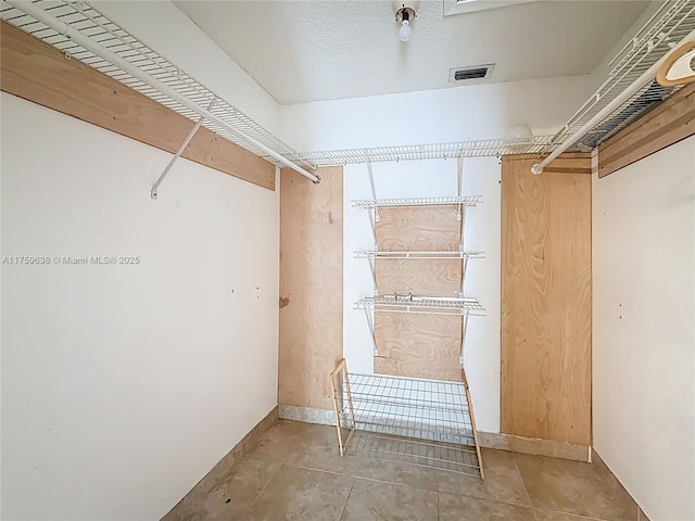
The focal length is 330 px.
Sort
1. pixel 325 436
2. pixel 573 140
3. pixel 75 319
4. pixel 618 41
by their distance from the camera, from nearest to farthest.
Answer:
pixel 75 319 < pixel 573 140 < pixel 618 41 < pixel 325 436

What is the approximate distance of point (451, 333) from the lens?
2.30 meters

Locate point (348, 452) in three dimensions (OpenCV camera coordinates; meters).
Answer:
(0.00, 1.27, 2.19)

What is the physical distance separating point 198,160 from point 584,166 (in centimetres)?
231

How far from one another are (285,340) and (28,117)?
200 cm

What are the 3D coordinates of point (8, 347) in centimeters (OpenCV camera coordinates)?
(-101, 26, 98)

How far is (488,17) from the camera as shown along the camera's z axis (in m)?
1.63

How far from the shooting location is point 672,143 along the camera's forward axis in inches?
53.8

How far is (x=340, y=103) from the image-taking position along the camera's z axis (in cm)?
250

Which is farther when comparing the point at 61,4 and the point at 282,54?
the point at 282,54

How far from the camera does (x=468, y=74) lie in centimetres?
213

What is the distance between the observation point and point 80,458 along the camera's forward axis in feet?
3.90

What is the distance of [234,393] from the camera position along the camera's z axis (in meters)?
2.08

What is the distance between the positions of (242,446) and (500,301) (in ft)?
6.38

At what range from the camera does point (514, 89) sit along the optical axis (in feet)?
7.27

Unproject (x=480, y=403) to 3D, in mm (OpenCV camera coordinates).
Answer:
(913, 980, 2275)

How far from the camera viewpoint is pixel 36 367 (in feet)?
3.46

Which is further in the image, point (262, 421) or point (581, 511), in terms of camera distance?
point (262, 421)

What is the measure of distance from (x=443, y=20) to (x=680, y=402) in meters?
2.00

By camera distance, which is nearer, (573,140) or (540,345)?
(573,140)

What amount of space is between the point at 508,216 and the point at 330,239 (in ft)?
4.12

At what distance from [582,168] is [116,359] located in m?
2.71

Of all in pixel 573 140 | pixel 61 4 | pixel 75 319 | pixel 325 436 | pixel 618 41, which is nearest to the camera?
pixel 61 4
